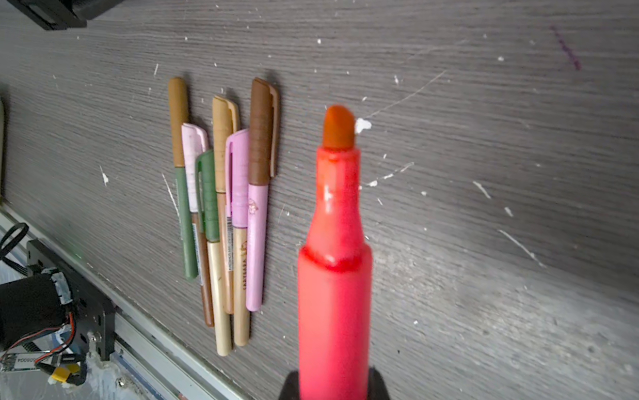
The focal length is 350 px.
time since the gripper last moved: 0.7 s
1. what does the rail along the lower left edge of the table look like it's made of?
it looks like it's made of metal.
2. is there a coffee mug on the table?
no, there's no mug in view.
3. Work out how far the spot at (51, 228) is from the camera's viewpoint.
About 43.3cm.
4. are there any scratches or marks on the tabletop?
yes, the surface has several light scratches and specks.
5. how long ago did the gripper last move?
0.7 seconds ago
